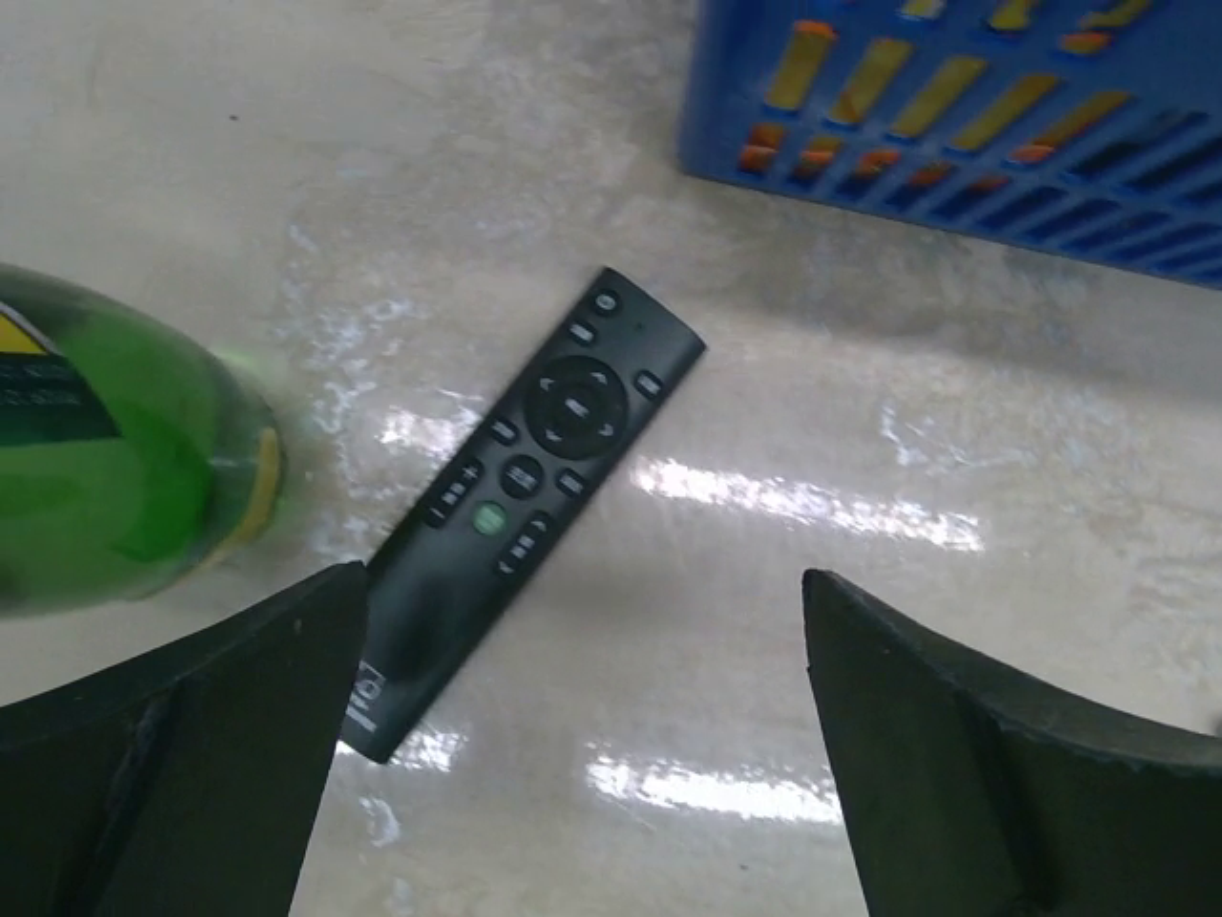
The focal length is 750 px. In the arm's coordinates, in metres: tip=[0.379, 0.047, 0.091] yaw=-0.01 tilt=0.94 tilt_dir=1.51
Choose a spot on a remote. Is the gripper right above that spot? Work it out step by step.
Remote: at (499, 507)
Going straight down, the gripper lands at: (574, 570)
Error right in the image ≈ -0.021 m
Error up in the image ≈ 0.018 m
Image right, in the arm's axes = (cos(yaw), sin(yaw)) = (cos(-0.01), sin(-0.01)) = (1.000, -0.010)
Image up, in the arm's axes = (-sin(yaw), cos(yaw)) = (0.010, 1.000)
Move = error right × image right + error up × image up = -0.021 × (1.000, -0.010) + 0.018 × (0.010, 1.000) = (-0.021, 0.018) m
Goal = tip + move = (0.379, 0.047) + (-0.021, 0.018) = (0.358, 0.065) m
Distance to move = √((-0.021)² + 0.018²) = 0.028 m
Lined up (within 0.02 m)? 0.028 ≥ 0.02, so no
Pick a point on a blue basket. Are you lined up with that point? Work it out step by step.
Blue basket: at (1051, 125)
Going straight down, the gripper lands at: (574, 570)
Error right in the image ≈ 0.102 m
Error up in the image ≈ 0.100 m
Image right, in the arm's axes = (cos(yaw), sin(yaw)) = (cos(-0.01), sin(-0.01)) = (1.000, -0.010)
Image up, in the arm's axes = (-sin(yaw), cos(yaw)) = (0.010, 1.000)
Move = error right × image right + error up × image up = 0.102 × (1.000, -0.010) + 0.100 × (0.010, 1.000) = (0.103, 0.099) m
Goal = tip + move = (0.379, 0.047) + (0.103, 0.099) = (0.482, 0.146) m
Distance to move = √(0.103² + 0.099²) = 0.143 m
Lined up (within 0.02 m)? 0.143 ≥ 0.02, so no
